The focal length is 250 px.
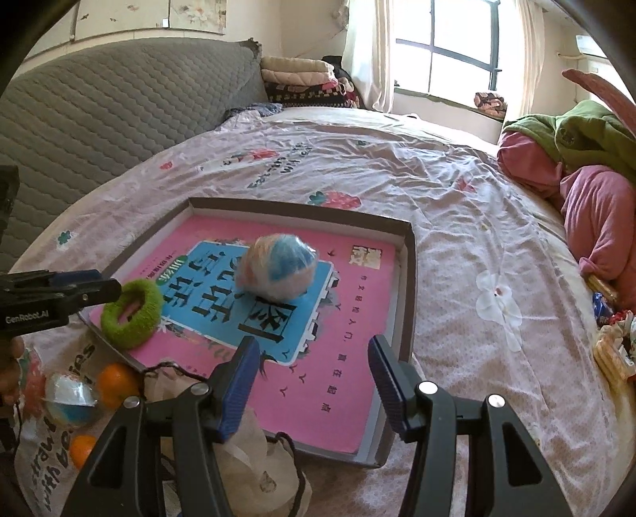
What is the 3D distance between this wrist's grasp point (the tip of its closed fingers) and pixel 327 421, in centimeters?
5.1

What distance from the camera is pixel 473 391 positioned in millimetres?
137

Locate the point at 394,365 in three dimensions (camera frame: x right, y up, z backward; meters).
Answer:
(0.031, -0.034, -0.089)

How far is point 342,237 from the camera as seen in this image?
26.7 cm

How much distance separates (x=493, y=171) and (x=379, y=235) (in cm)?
49.7

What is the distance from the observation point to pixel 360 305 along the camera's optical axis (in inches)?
7.80

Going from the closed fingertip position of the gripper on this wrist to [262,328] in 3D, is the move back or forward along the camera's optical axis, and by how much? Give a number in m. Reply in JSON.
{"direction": "forward", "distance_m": 0.055}

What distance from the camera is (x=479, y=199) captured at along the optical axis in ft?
1.164

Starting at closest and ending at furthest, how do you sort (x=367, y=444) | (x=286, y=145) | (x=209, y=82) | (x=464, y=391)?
(x=367, y=444)
(x=464, y=391)
(x=286, y=145)
(x=209, y=82)

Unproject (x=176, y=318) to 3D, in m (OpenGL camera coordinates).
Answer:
(-0.124, -0.036, -0.190)

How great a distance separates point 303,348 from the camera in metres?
0.170

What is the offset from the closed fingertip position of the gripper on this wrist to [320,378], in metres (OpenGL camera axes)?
(0.002, -0.030, -0.024)

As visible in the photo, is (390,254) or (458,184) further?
(458,184)

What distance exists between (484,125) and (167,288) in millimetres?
3048

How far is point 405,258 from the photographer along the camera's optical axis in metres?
0.225

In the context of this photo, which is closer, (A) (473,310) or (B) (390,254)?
(A) (473,310)

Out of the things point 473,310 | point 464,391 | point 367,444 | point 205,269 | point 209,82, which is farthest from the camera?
point 209,82

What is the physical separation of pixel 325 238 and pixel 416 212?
156 mm

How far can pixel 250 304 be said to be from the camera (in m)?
0.201

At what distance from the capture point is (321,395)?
0.144 metres

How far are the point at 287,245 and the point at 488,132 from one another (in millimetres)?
2997

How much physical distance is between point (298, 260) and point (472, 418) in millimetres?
139

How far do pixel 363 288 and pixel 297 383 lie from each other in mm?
101

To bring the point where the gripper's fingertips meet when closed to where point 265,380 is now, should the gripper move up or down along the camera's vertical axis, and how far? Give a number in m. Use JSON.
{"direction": "down", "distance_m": 0.032}

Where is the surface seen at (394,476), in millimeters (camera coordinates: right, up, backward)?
(47, -118, -104)

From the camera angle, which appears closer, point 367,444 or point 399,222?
point 367,444

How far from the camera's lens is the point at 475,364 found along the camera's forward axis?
15.2cm
